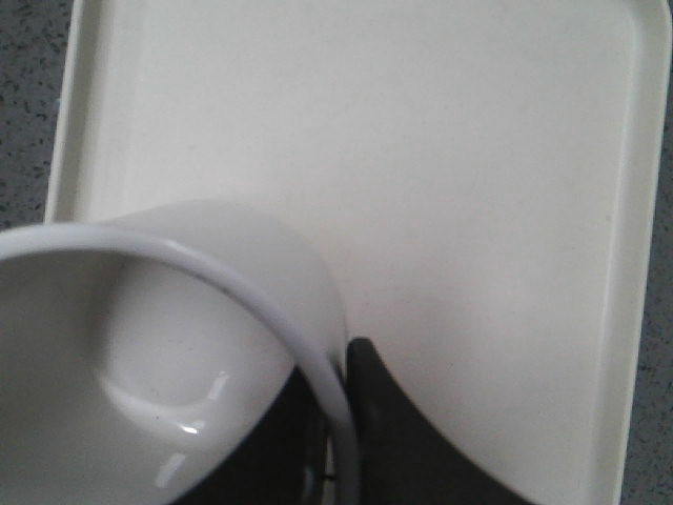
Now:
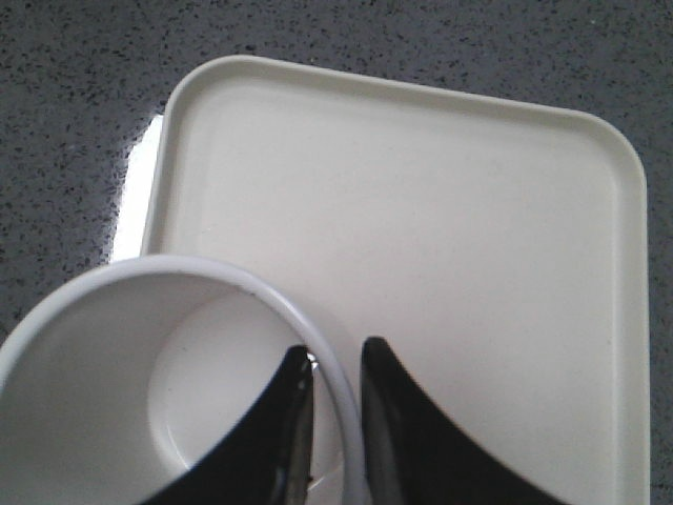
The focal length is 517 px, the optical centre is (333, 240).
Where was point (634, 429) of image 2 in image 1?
[626, 308]
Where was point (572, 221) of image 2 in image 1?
[583, 77]
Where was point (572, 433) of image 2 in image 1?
[559, 312]
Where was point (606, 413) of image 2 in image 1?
[597, 292]
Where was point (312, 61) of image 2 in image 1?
out of view
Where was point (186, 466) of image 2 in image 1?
[126, 337]
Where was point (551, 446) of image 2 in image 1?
[535, 324]
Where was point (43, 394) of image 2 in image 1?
out of view
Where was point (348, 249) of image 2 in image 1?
[321, 101]
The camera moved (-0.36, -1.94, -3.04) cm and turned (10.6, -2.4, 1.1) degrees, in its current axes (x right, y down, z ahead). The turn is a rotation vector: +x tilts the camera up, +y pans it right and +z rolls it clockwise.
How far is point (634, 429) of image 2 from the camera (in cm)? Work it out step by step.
Same point in image 1: (626, 308)
Lens distortion: small
Corrected for the turn = (626, 308) rotated by (-10.6, 2.4, -1.1) degrees = (671, 406)
Disparity in x = 671 − 634 = 37 px
Pixels from centre = 671 − 333 = 338 px
Depth = (focal length × move right − pixels from centre × move ahead) ÷ disparity = (517 × (-0.36) − 338 × (-3.04)) ÷ 37 = (-186.12 − (-1027.52)) ÷ 37 = 841.4 ÷ 37 = 22.7 cm
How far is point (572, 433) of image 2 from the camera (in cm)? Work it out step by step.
Same point in image 1: (559, 312)
Lens distortion: small
Corrected for the turn = (559, 312) rotated by (-10.6, 2.4, -1.1) degrees = (598, 411)
Disparity in x = 598 − 572 = 26 px
Pixels from centre = 598 − 333 = 265 px
Depth = (focal length × move right − pixels from centre × move ahead) ÷ disparity = (517 × (-0.36) − 265 × (-3.04)) ÷ 26 = (-186.12 − (-805.6)) ÷ 26 = 619.48 ÷ 26 = 23.8 cm
